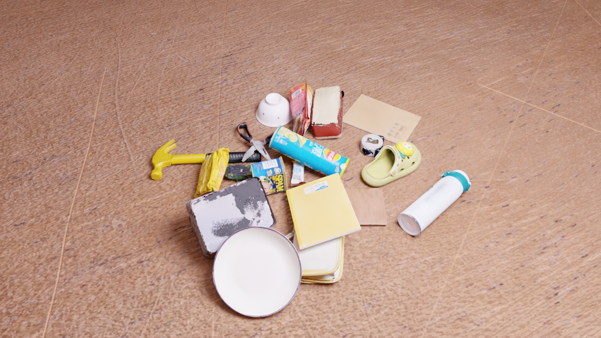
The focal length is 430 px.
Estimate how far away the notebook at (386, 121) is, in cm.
132.4
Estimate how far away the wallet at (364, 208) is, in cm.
110.4
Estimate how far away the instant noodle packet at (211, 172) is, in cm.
111.1
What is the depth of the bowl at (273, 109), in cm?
131.9
